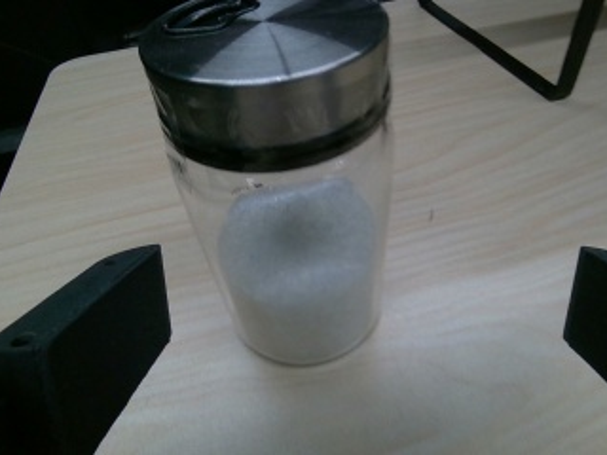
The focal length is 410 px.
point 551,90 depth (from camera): 35 cm.
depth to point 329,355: 20 cm.
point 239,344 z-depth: 22 cm.
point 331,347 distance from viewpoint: 19 cm.
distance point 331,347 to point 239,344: 5 cm.
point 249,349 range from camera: 21 cm.
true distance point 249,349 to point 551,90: 34 cm.
